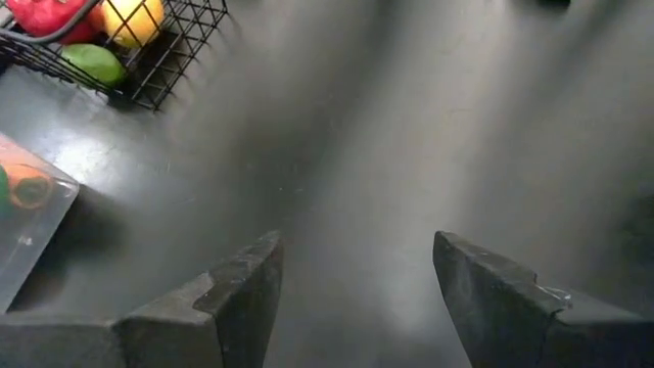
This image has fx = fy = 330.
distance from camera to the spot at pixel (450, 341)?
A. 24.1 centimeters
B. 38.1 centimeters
A.

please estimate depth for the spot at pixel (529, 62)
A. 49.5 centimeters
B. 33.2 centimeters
B.

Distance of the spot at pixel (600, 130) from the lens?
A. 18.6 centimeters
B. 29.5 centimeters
B.

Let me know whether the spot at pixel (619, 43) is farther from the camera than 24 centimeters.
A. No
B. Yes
B.

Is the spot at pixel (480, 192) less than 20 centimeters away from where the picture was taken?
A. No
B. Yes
A.

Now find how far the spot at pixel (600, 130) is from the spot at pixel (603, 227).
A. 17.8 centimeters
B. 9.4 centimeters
B.

